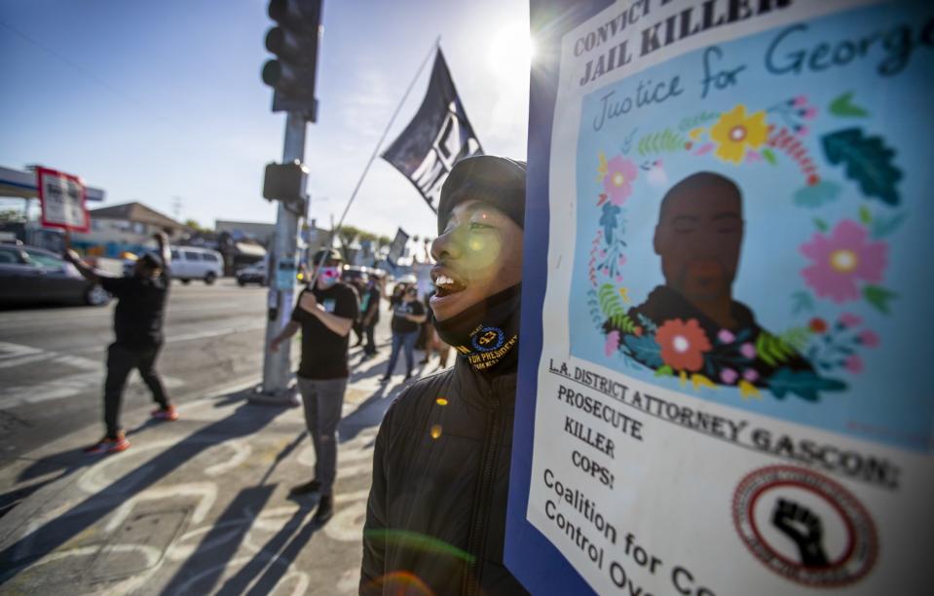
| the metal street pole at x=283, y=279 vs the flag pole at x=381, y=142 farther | metal street pole |
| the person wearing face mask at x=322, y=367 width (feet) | 1.7 |
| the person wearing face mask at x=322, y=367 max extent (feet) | 5.7 |
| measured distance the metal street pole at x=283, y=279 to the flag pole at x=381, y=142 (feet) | 8.2 |
